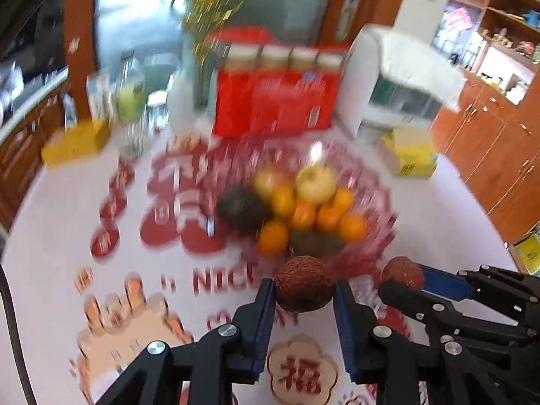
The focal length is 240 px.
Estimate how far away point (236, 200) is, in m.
0.254
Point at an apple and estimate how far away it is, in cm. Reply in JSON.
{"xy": [316, 180], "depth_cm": 34.4}
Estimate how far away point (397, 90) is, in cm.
44.6
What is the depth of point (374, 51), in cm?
37.5
